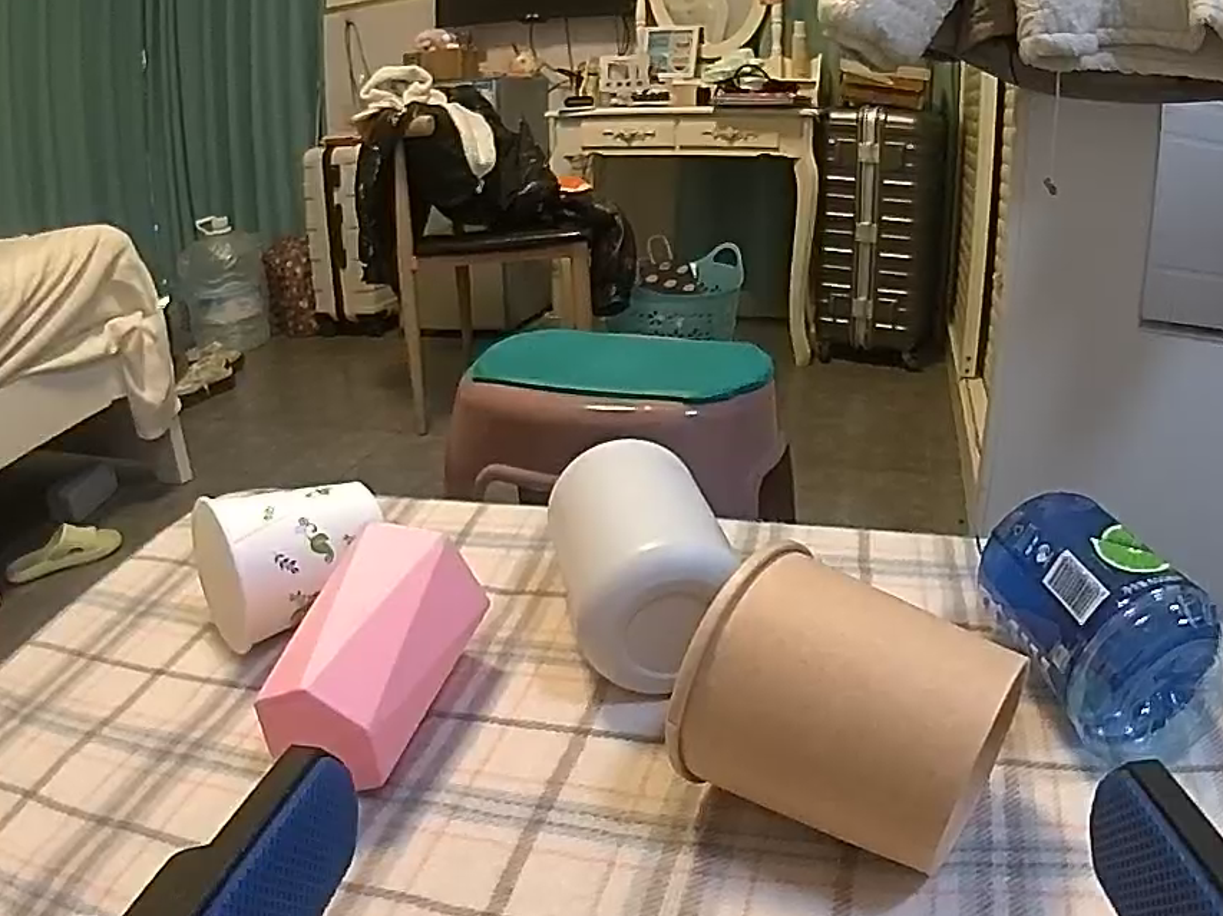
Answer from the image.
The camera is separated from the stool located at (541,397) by 32.2 inches.
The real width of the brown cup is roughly 3.6 inches.
